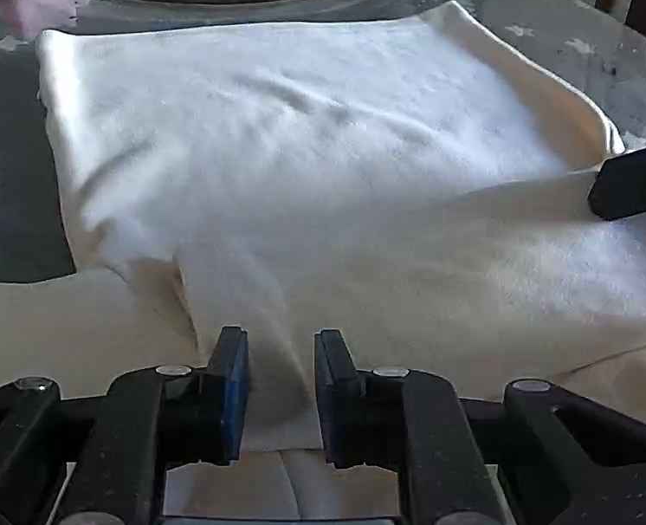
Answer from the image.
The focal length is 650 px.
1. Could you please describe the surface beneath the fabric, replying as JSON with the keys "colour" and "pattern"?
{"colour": "grey", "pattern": "pale stars"}
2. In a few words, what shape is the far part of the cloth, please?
Roughly rectangular, with rounded corners
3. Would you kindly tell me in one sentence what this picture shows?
A piece of cream fabric, possibly a garment, lies spread out in front of the black jaws of a gripper, with another dark tip visible at the right edge.
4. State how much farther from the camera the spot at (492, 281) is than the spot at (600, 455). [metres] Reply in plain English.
Looks like 0.140 meters.
